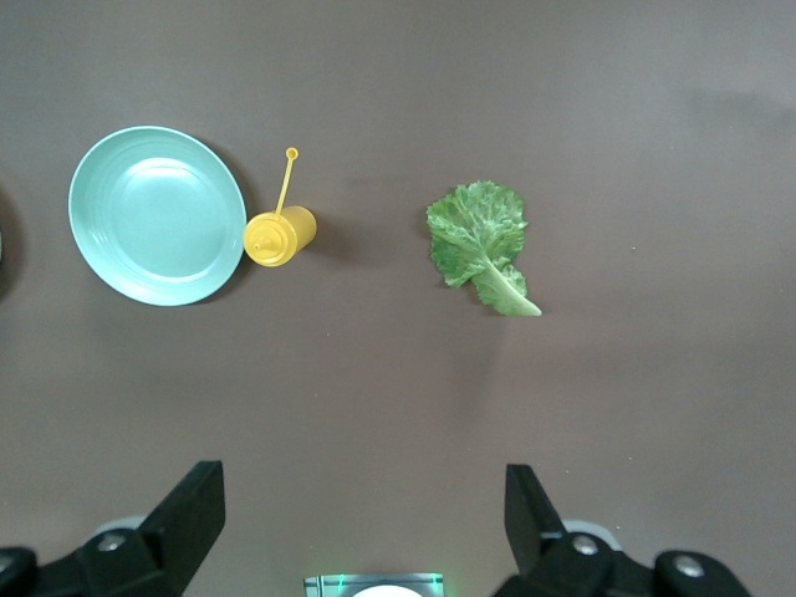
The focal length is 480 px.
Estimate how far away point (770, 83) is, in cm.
52.6
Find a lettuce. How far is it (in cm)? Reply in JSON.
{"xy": [476, 224], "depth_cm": 54.6}
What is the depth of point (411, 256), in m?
0.57
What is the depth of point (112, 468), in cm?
63.8
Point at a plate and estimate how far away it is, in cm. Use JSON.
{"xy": [156, 202], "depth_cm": 55.0}
